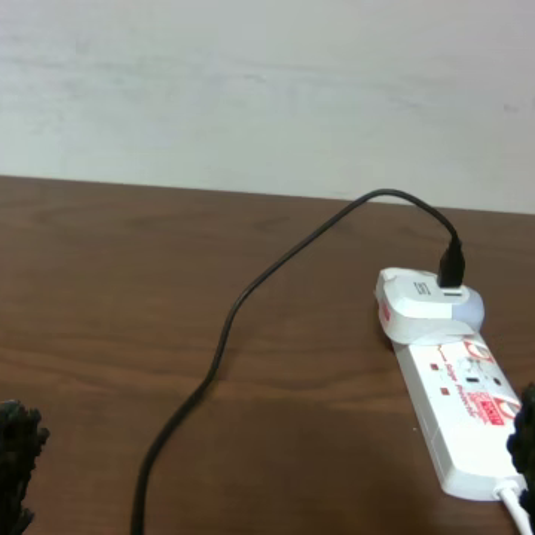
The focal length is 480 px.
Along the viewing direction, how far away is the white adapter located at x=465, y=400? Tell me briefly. Somewhere near 29.0 cm.
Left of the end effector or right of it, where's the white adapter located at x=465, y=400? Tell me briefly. Right, I think.
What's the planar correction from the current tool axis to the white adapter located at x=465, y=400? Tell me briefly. You'd move 12.2 cm to the right and 12.4 cm down.
